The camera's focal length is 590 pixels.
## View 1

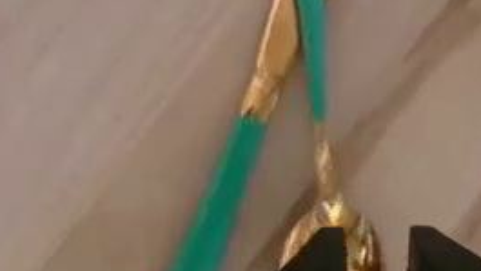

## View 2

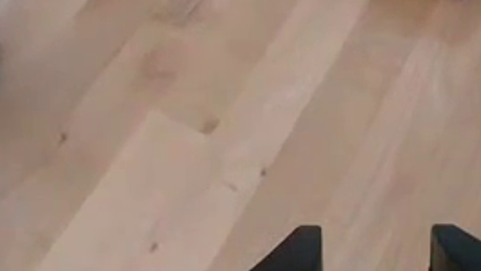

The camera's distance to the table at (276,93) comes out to 42 centimetres.
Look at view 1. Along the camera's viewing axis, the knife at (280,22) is 17 centimetres out.
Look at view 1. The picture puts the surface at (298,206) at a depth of 17 centimetres.
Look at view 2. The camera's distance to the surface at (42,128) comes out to 42 centimetres.
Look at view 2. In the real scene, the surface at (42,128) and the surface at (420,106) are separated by 26 centimetres, point to point.
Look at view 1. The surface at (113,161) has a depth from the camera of 17 centimetres.
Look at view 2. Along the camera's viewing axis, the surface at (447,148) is 39 centimetres out.
